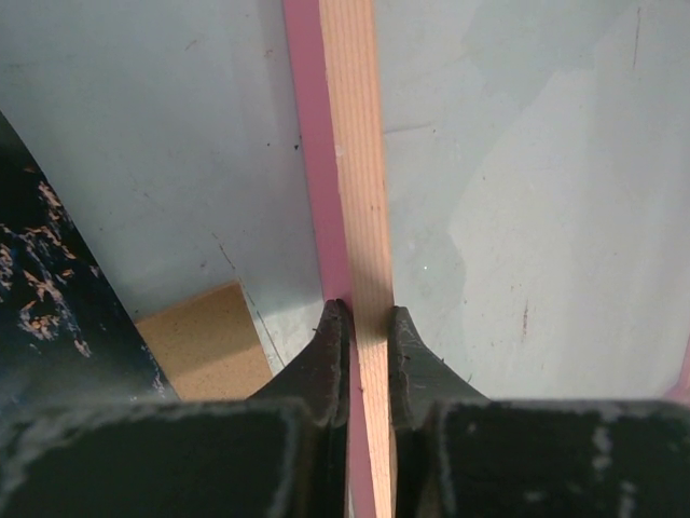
I'm checking: the spot at [394, 391] further than 20cm from the camera? Answer yes or no.
No
How far does the spot at [606, 342] sit from the spot at [411, 278]?
17.5cm
Which object, the spot at [606, 342] or the spot at [684, 53], has more distance to the camera?
The spot at [606, 342]
From the camera, how far is the spot at [604, 216]?
22.9cm
